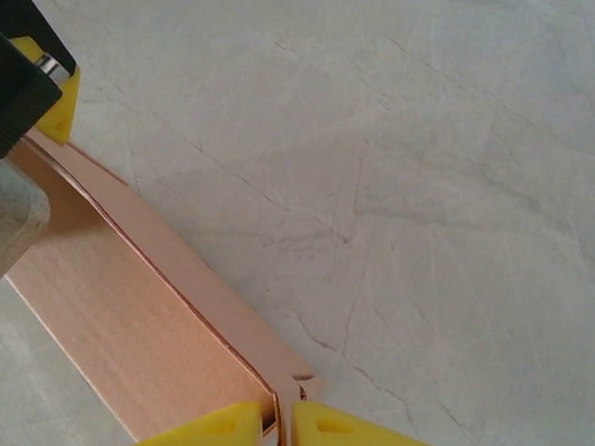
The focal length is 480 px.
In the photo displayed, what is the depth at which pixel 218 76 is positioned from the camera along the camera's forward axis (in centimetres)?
28.3

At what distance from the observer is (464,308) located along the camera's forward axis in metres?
0.24

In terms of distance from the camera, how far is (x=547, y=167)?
259mm

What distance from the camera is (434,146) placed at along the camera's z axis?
10.42 inches

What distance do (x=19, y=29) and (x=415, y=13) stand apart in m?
0.23

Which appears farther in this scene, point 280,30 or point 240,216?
point 280,30

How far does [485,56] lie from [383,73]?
0.192ft

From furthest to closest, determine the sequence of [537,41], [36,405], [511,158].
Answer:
[537,41], [511,158], [36,405]

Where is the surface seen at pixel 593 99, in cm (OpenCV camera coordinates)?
(16.1, -6.7, 27.1)

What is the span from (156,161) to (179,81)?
5.3cm

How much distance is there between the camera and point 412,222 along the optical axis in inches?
9.89

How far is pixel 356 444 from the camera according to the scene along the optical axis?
0.236ft

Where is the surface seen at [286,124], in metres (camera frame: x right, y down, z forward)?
(-0.006, -0.055, 0.272)

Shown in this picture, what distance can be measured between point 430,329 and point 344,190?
83 millimetres

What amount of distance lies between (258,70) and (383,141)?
0.09 meters

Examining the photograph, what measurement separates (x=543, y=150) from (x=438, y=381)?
0.14 meters

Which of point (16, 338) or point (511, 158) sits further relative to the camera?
point (511, 158)

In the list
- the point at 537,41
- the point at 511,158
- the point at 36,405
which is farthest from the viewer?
the point at 537,41

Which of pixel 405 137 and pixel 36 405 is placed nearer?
pixel 36 405

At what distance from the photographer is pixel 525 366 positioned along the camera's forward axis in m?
0.23

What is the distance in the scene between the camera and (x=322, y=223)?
0.827 ft

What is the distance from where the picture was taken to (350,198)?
0.26 meters

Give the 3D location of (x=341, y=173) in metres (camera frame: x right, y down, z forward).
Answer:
(0.023, -0.026, 0.261)
